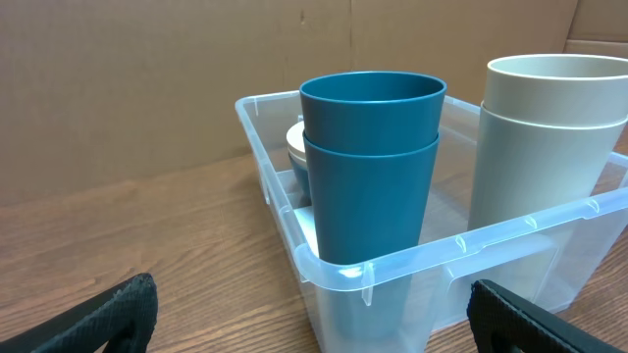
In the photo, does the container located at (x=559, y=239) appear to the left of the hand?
no
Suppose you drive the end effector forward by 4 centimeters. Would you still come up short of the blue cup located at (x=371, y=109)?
yes
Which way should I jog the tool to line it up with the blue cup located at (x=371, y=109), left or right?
Pretty sure it's right.
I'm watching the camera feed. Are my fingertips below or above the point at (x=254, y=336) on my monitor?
The fingertips appear above the point at (x=254, y=336) in the photo.
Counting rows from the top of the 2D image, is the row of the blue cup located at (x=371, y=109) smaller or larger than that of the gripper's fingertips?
The row number is smaller for the blue cup located at (x=371, y=109).
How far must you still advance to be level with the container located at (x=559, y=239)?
4.2 inches forward.
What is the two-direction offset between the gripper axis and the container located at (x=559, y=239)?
Move the gripper 6.7 inches right and 2.4 inches down.
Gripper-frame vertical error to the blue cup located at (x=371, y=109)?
The gripper's vertical error to the blue cup located at (x=371, y=109), expressed in its own frame, is 1.3 inches up.
